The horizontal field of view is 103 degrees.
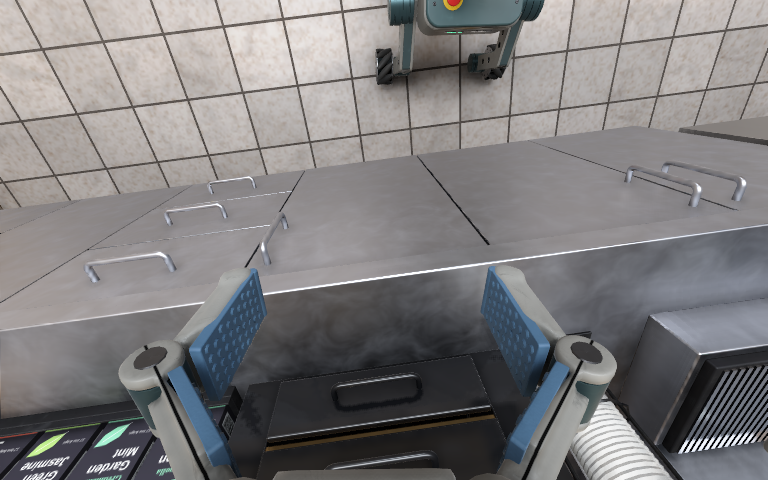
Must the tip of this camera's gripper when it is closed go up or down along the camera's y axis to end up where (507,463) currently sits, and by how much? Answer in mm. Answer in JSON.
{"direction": "down", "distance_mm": 29}

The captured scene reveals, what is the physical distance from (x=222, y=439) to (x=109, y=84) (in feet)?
4.878

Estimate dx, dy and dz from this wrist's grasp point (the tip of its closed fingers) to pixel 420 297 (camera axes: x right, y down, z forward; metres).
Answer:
(0.058, 0.062, 0.313)

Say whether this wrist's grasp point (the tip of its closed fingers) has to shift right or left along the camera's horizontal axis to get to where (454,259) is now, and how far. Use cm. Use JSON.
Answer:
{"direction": "right", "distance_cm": 10.7}

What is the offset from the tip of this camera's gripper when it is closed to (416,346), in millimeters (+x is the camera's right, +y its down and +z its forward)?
(57, 149, 357)

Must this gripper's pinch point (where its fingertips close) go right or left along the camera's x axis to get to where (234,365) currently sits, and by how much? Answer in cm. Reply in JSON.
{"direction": "left", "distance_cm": 4.8}

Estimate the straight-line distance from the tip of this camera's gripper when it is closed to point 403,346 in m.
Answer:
0.386

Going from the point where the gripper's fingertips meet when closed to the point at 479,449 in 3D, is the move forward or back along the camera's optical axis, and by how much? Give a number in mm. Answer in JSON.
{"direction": "forward", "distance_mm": 220}

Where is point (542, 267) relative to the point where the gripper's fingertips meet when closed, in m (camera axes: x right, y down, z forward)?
(0.232, 0.018, 0.304)

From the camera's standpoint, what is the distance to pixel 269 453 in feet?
1.238

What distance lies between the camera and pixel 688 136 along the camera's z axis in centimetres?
95.2

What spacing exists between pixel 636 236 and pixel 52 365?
2.880ft

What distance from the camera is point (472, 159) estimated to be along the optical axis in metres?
1.003

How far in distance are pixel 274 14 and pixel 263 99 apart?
0.882 feet

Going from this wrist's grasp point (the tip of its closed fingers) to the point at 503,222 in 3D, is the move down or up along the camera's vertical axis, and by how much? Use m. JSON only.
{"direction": "up", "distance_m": 0.054}

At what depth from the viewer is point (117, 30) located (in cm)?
100.6

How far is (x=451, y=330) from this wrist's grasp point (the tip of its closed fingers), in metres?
0.383

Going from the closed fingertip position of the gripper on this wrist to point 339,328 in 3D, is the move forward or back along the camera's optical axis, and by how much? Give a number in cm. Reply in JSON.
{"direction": "forward", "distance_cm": 32.8}

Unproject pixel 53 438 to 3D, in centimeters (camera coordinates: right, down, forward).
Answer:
(-50.3, 30.2, 46.7)

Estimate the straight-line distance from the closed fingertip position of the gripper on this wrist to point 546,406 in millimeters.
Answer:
77
